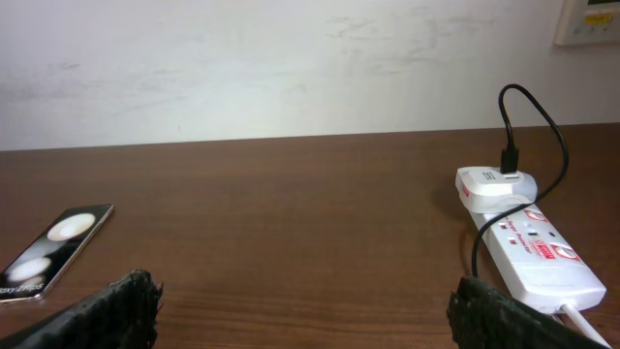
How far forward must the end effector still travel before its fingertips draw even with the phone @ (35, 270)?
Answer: 0.200 meters
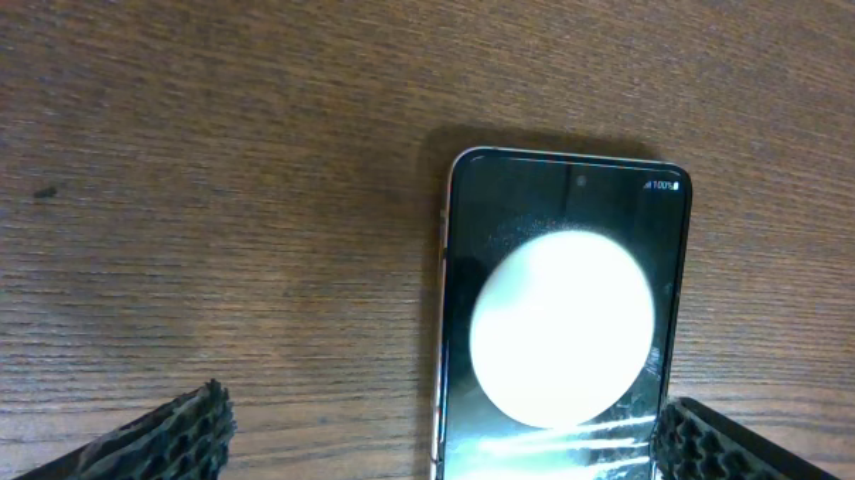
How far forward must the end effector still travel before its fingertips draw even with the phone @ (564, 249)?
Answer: 0.041 meters
